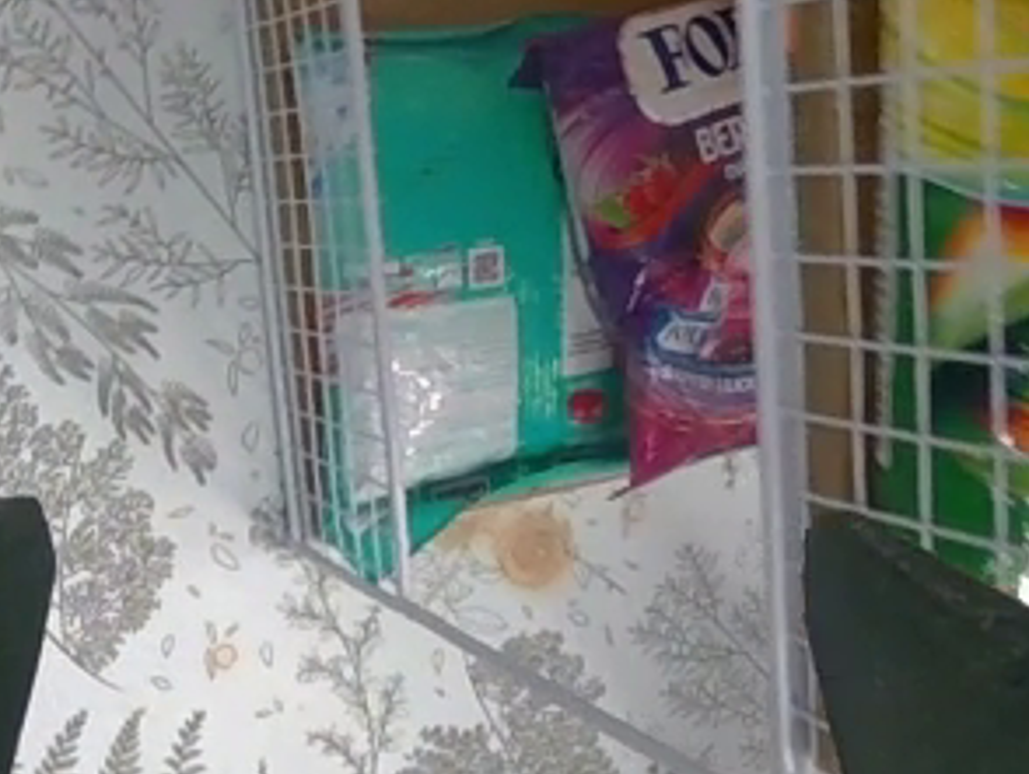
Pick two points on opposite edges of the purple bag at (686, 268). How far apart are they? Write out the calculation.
Actual size ≈ 14.2 cm
Endpoints: (620, 21), (734, 448)
Size in pixels = sqrt((734 - 620)^2 + (448 - 21)^2) = 442 px
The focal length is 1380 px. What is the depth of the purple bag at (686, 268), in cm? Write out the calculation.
Distance = focal length * actual size / size in pixels = 1380 * 14.2 / 442 = 44.3 cm
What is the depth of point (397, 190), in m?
0.399
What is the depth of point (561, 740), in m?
0.497
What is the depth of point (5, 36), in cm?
38.6
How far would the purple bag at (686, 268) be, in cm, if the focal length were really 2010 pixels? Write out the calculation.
Distance = focal length * actual size / size in pixels = 2010 * 14.2 / 442 = 64.6 cm
